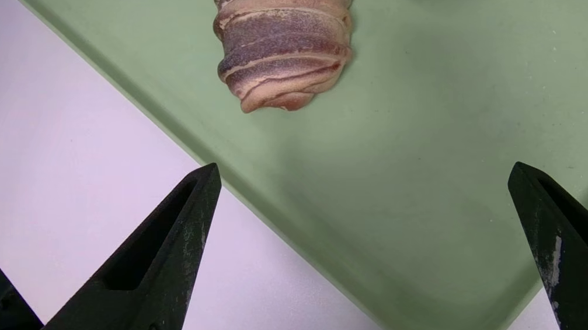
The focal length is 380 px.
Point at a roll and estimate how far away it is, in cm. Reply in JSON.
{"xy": [284, 44], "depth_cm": 16.4}
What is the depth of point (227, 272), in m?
0.205
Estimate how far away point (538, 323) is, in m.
0.167
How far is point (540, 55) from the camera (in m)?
0.179
